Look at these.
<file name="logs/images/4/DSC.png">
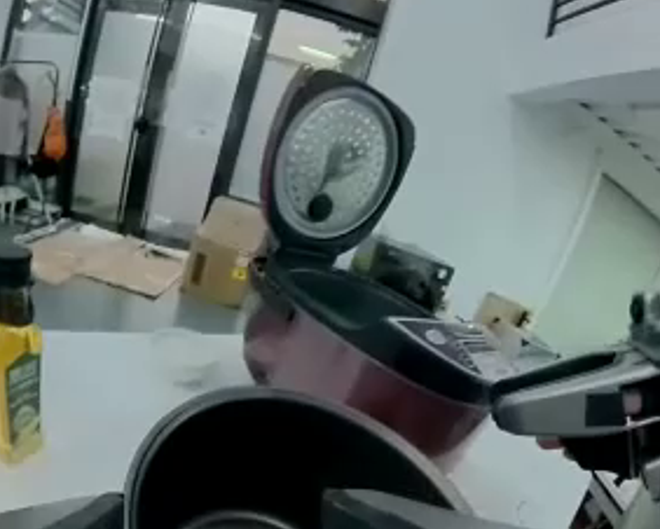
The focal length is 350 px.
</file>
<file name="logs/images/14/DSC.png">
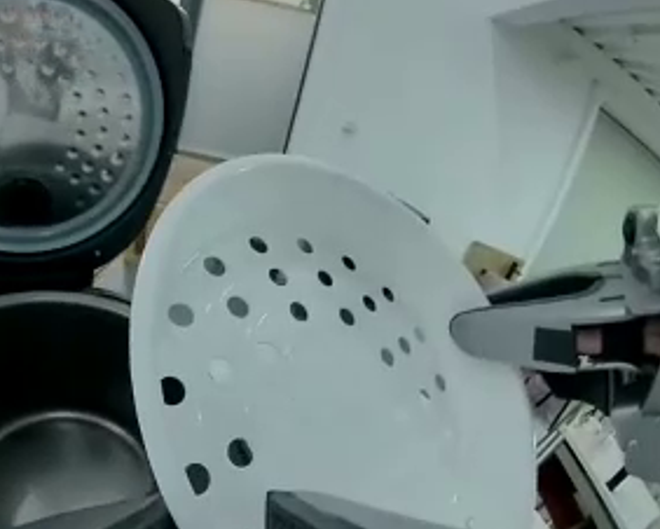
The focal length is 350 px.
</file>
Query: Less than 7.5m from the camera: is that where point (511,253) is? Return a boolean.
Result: True
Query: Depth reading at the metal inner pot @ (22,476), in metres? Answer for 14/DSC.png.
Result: 0.20
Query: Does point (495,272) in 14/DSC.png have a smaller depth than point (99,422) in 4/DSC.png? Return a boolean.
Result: False
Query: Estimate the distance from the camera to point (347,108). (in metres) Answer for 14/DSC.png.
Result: 2.60
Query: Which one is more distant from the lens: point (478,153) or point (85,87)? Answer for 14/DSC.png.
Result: point (478,153)
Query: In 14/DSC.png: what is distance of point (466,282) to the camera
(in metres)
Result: 0.21
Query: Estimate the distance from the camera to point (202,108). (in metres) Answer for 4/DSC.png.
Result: 2.92
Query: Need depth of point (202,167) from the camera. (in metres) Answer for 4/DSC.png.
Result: 3.05
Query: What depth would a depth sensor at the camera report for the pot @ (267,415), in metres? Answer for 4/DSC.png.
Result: 0.26
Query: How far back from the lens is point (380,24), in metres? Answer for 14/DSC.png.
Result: 2.40
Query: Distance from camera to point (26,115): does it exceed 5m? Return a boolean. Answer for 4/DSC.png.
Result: False
